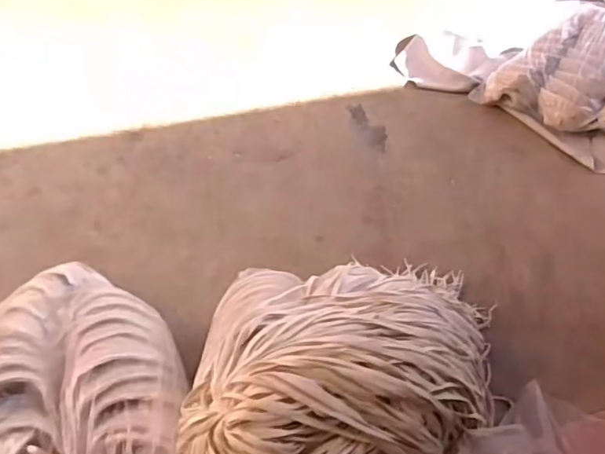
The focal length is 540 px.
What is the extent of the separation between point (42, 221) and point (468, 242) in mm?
914

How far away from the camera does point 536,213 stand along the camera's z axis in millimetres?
1204

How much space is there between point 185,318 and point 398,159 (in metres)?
0.63

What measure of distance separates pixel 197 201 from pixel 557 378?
0.84 meters

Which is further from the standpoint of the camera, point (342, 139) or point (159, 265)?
point (342, 139)

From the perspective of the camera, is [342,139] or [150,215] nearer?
[150,215]

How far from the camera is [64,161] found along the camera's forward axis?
4.713ft

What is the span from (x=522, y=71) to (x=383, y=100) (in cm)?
40.1

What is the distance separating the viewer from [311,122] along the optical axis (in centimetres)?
144.5

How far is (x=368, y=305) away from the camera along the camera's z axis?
78.7cm

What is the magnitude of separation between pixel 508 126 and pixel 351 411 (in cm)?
100.6

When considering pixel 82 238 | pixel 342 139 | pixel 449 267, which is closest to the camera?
pixel 449 267

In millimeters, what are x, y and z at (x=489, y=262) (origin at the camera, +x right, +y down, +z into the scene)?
(399, 77, 1113)

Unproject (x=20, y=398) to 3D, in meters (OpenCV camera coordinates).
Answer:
(-0.374, 0.231, 0.866)

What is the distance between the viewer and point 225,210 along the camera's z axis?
124.2 cm

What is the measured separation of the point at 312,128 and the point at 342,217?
12.55 inches

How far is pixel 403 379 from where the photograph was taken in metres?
0.67

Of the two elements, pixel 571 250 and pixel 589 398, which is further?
pixel 571 250

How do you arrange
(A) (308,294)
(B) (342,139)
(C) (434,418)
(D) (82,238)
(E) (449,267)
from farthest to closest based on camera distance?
(B) (342,139) > (D) (82,238) > (E) (449,267) > (A) (308,294) > (C) (434,418)

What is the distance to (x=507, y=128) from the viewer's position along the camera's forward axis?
4.514 feet

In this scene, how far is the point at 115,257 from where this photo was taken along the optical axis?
1212 millimetres

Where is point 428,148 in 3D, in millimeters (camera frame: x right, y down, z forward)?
(332, -205, 1378)

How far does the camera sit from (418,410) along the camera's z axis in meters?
0.67
